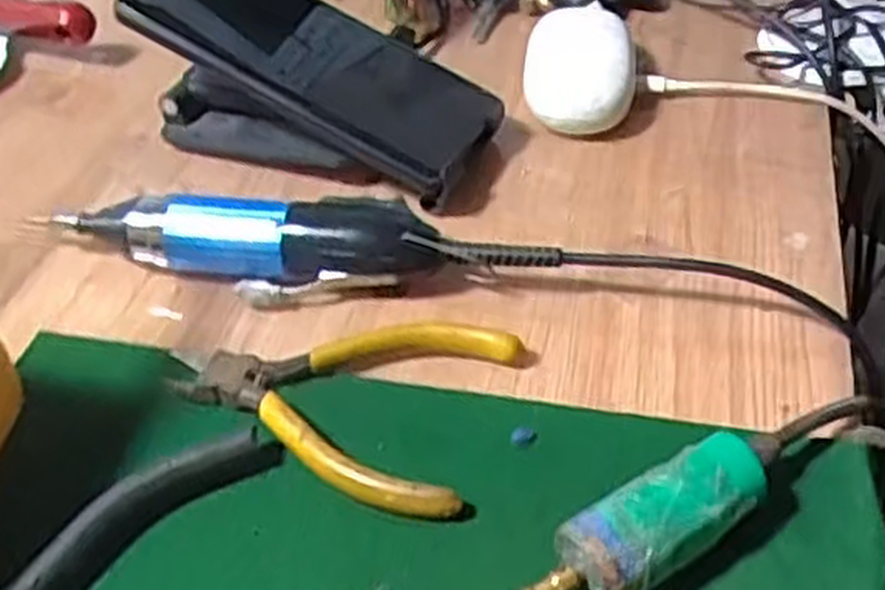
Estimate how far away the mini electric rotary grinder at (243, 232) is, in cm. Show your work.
Edges: (44, 222), (437, 230)
Actual size across the view ≈ 16.1 cm
Size in pixels = √((437 - 44)² + (230 - 222)²) = 393 px
Focal length ≈ 1000 px
Distance from the camera = focal length · actual size / size in pixels = 1000 · 16.1 / 393 = 41.0 cm
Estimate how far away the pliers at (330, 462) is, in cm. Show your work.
Edges: (172, 387), (528, 356)
Actual size across the view ≈ 12.7 cm
Size in pixels = √((528 - 172)² + (387 - 356)²) = 357 px
Distance from the camera = focal length · actual size / size in pixels = 1000 · 12.7 / 357 = 35.6 cm
